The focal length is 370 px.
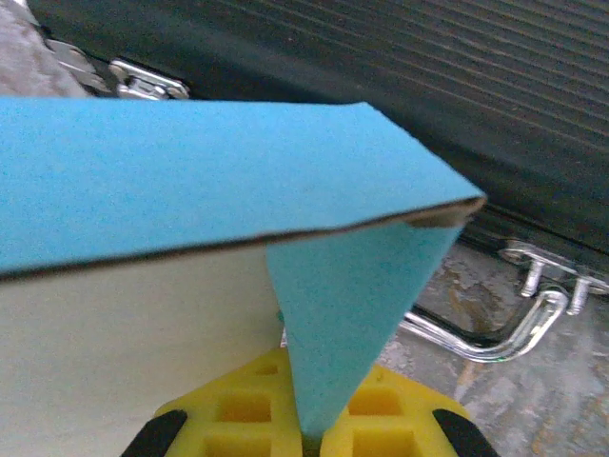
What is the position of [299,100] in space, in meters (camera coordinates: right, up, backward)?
(-0.002, 0.036, -0.104)

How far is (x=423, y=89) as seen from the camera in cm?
9.9

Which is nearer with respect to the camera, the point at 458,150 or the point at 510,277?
the point at 458,150

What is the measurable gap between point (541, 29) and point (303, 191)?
108 mm

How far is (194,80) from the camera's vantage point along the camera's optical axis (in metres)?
0.111

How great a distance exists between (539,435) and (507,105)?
11.6 centimetres

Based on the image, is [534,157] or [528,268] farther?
[528,268]

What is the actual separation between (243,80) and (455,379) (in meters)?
0.126

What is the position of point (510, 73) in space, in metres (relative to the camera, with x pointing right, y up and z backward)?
(0.056, 0.043, -0.101)

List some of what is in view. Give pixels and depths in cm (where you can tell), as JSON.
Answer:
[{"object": "wire handle", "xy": [495, 338]}, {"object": "metal latch", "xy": [143, 84], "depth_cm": 11.7}]

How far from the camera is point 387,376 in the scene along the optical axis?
0.075 meters

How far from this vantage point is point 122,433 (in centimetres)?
12.9

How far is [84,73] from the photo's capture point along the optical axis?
0.133m

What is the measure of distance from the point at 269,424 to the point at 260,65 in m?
0.088

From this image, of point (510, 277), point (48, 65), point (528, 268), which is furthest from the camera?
point (48, 65)

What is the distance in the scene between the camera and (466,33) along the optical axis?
105mm

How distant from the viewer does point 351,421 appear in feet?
0.197

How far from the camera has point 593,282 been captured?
4.57 inches
